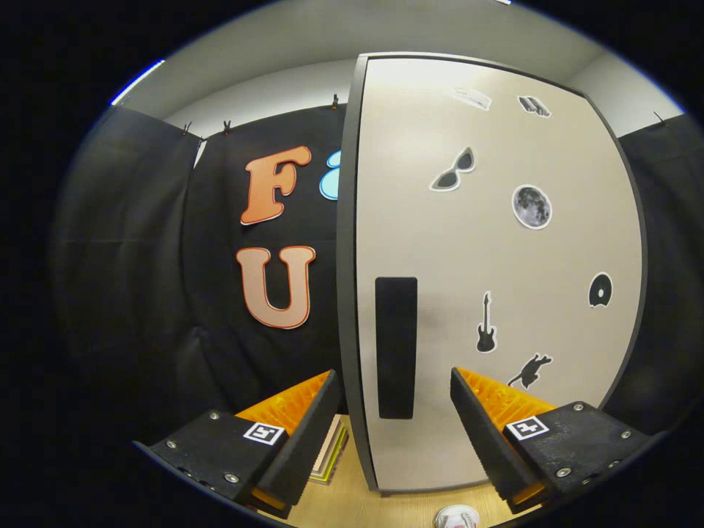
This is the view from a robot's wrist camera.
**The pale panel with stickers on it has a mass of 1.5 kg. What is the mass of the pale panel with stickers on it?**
The panel has a mass of 1.5 kg.

**need distance the moon at column 531, row 206 to the dark upright handle at column 396, row 347**
About 18.0 centimetres, straight-line.

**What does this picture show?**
A wide-angle view from a two-fingered gripper facing a pale, sticker-covered panel with a black handle, with black curtains and colourful cut-out letters behind it.

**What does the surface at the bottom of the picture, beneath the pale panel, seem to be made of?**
It seems to be made of light-coloured wood.

